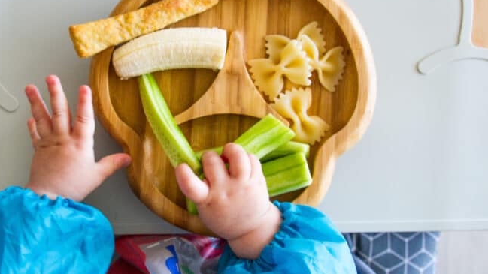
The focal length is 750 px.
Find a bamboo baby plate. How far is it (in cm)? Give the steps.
Location: (233, 85)
Endpoints: (116, 138), (353, 16)
Size in the image = √((353 - 116)² + (138 - 16)²) = 267 px
Real size ≈ 18.4 cm
Distance from the camera = focal length · real size / size in the image = 750 · 18.4 / 267 = 51.7 cm
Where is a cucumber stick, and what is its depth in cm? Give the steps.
Location: (165, 124)
Endpoints: (140, 76), (197, 172)
Size in the image = √((197 - 140)² + (172 - 76)²) = 112 px
Real size ≈ 7.5 cm
Distance from the camera = focal length · real size / size in the image = 750 · 7.5 / 112 = 50.2 cm
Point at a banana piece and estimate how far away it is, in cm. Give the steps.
Location: (171, 51)
Endpoints: (112, 60), (225, 43)
Size in the image = √((225 - 112)² + (60 - 43)²) = 114 px
Real size ≈ 7.7 cm
Distance from the camera = focal length · real size / size in the image = 750 · 7.7 / 114 = 50.7 cm
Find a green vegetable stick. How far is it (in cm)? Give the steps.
Location: (260, 138)
Endpoints: (197, 156), (292, 129)
Size in the image = √((292 - 197)² + (156 - 129)²) = 99 px
Real size ≈ 6.5 cm
Distance from the camera = focal length · real size / size in the image = 750 · 6.5 / 99 = 49.2 cm
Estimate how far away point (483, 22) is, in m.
0.56
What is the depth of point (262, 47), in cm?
52.6
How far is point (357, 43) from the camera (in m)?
0.51
